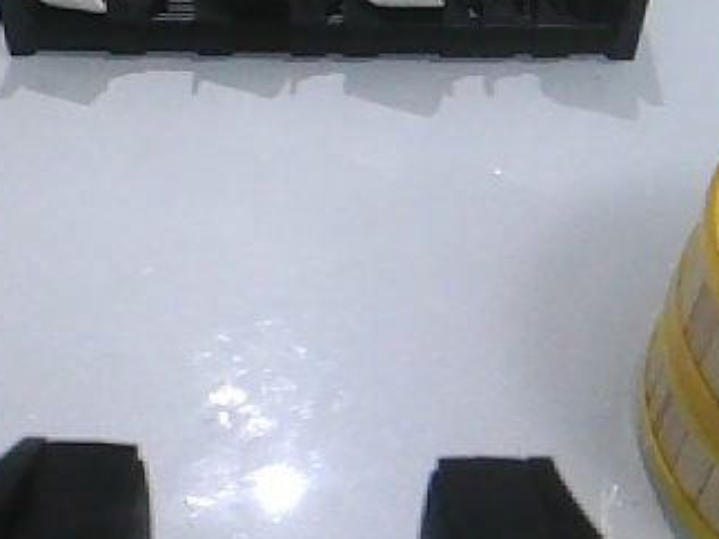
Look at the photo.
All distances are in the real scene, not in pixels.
The distance separating point column 608, row 393 and point column 250, row 493 is roughly 17.8cm.
Of the two, point column 608, row 393 and point column 717, row 515, the farther is point column 608, row 393.
The straight-line distance between point column 717, row 515 and point column 388, row 375 is 16.1cm.
Point column 250, row 493 lies at roughly 49.4cm from the camera.
From the camera's viewpoint, the farther of point column 548, row 14 and point column 259, row 241 is point column 548, row 14.
From the look of it, point column 176, row 419 is 52.0cm from the camera.
From the lens, point column 388, row 375 is about 53.9cm away.
A straight line from point column 176, row 419 to point column 259, row 241 would be 12.1cm long.
